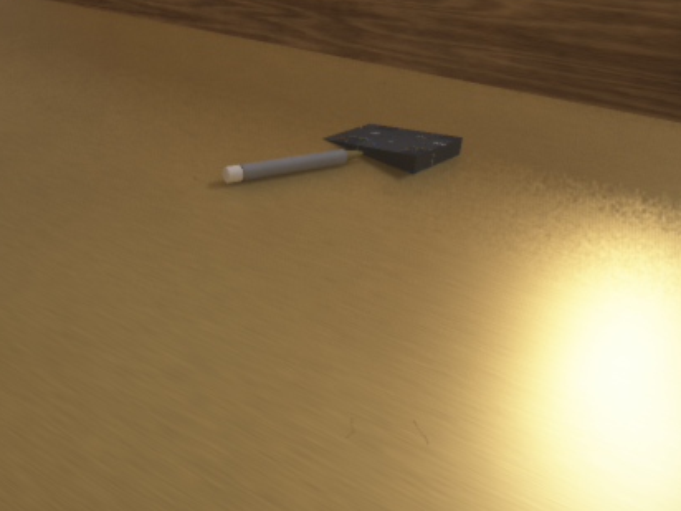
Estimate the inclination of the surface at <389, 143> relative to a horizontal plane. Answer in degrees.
10 deg
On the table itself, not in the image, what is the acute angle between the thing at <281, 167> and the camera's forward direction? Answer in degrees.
54 deg
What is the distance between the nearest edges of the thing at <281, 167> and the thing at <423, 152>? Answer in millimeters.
4 mm
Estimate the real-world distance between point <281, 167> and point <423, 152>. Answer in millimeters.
98 mm
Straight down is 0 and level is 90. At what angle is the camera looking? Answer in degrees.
59 deg
